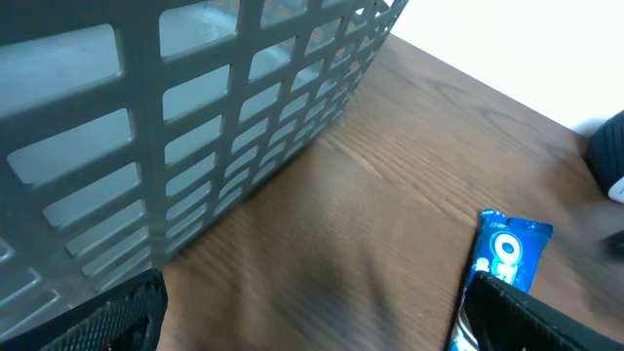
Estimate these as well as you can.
Operator: Is point <330, 60> at less than 20 cm from the camera? Reply YES or NO.
Robot: YES
Operator: Give the pixel coordinates of the pack.
Robot: <507, 255>
Operator: How far off is point <184, 143> from whoever took this picture? I need it in centimetres. No need to be exact. Answer in a sentence.
Robot: It's roughly 13 cm from the lens.
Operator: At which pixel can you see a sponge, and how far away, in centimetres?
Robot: I don't see any sponge in this image.
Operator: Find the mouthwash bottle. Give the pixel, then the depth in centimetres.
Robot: I can't see the mouthwash bottle here.
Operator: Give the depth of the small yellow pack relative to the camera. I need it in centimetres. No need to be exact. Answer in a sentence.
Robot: I can't spot any small yellow pack.
